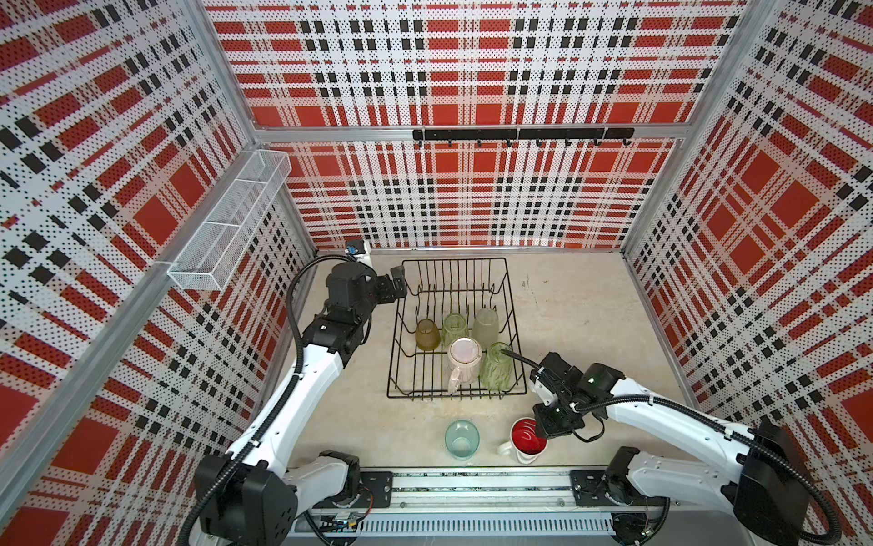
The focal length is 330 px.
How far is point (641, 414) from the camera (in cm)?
50.8
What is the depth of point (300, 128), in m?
0.910
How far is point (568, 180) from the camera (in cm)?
107.2
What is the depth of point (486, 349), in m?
0.794
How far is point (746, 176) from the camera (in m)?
0.767
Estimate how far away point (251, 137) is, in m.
0.901
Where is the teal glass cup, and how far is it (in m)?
(462, 437), 0.816 m
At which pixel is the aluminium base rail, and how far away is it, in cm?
(495, 507), 73.6 cm
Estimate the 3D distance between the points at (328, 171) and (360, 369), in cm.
60.8
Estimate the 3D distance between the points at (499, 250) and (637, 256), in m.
0.506
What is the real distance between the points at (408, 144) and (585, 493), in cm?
98.9
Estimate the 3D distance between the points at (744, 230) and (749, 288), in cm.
13.5
